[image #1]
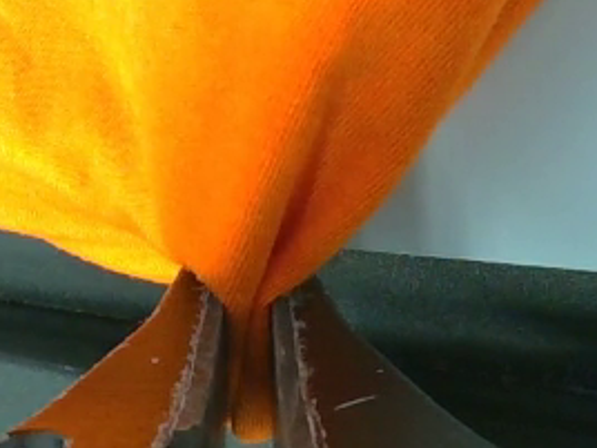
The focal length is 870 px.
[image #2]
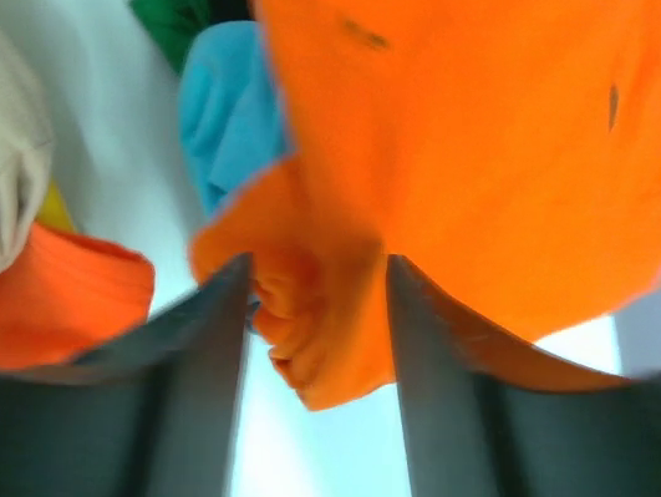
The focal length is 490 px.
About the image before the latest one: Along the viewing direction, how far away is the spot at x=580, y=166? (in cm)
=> 13.1cm
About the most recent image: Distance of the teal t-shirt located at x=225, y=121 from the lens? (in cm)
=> 20.6cm
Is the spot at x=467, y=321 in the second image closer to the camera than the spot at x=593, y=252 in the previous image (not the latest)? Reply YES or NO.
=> YES
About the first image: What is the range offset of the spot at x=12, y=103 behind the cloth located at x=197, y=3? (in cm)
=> 2.7cm
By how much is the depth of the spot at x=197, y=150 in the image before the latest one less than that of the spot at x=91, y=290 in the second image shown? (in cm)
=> 6.9cm
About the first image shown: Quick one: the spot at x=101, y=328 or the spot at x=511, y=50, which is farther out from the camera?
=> The spot at x=101, y=328
